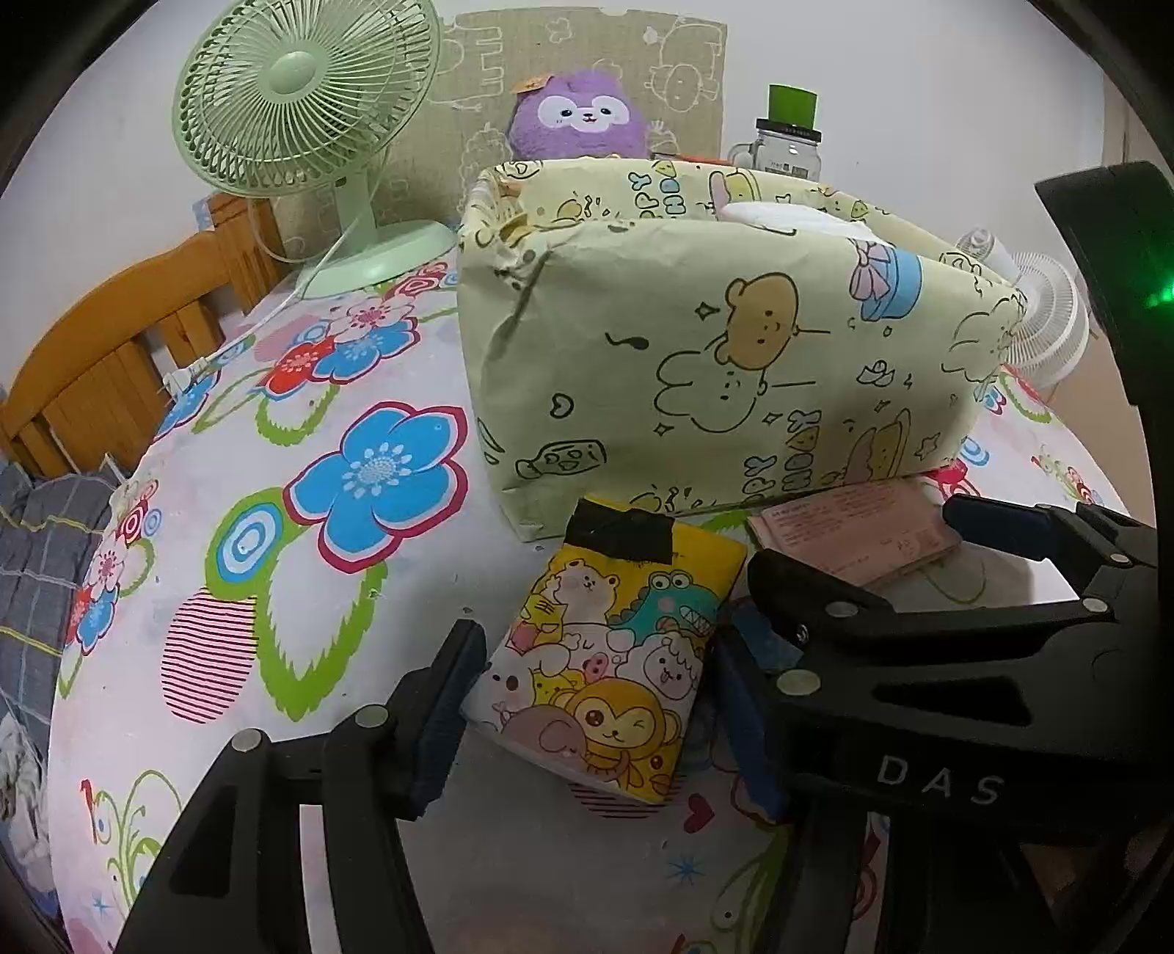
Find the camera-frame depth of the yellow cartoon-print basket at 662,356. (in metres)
0.091 metres
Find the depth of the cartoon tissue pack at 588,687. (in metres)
0.096 metres
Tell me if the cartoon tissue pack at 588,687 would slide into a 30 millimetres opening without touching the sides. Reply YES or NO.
NO
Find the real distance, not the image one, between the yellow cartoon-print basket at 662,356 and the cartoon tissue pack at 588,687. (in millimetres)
74 millimetres
